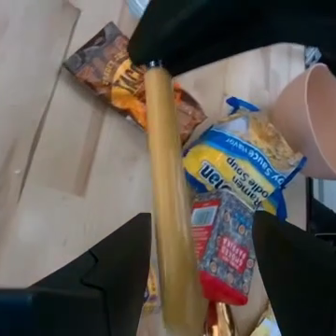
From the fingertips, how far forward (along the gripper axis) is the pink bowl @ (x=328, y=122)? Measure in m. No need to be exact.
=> Close to 0.33 metres.
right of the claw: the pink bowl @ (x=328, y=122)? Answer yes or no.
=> Yes
